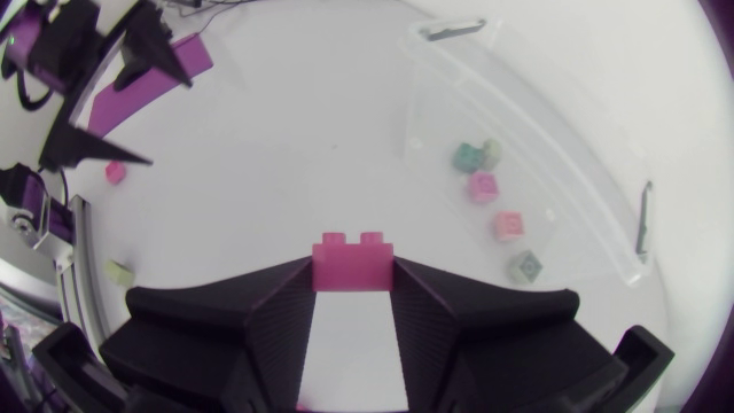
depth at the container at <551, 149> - 5.2 in
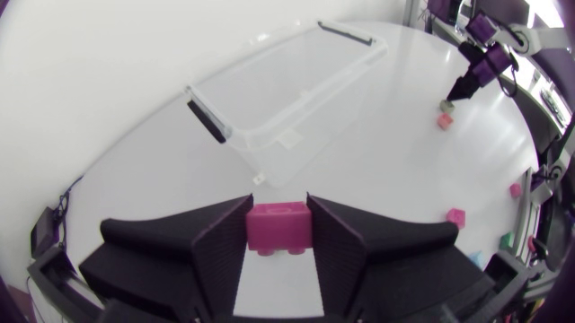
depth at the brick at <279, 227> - 3.5 in
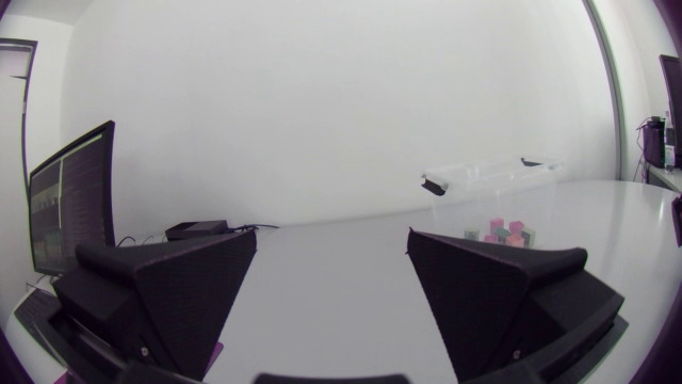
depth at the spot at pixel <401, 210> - 30.8 in
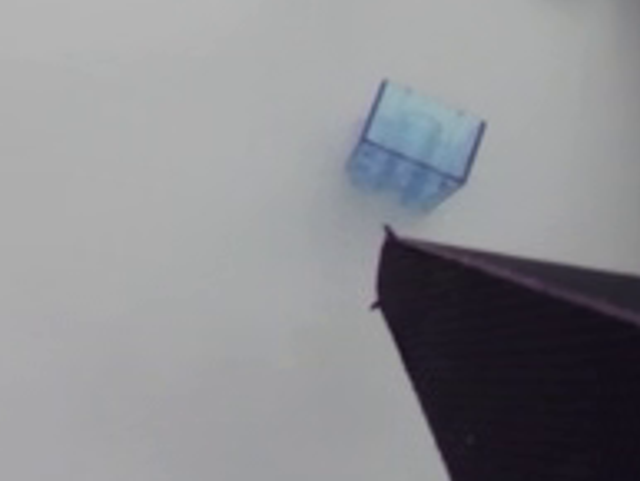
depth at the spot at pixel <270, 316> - 8.7 in
